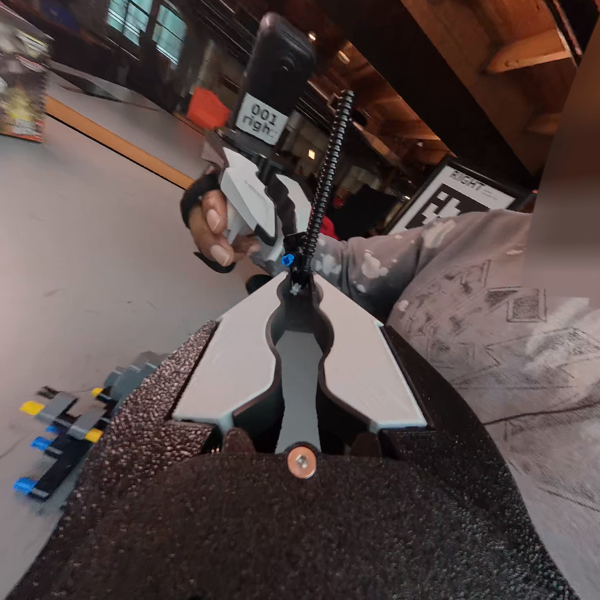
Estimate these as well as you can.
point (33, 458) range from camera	13 centimeters
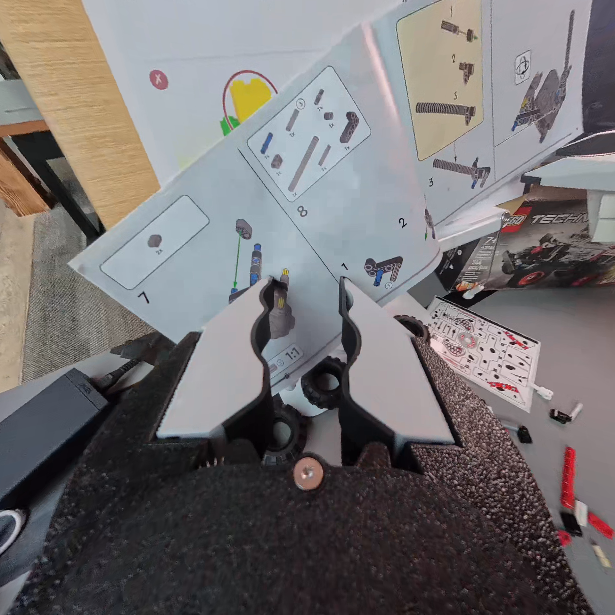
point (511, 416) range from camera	27 centimeters
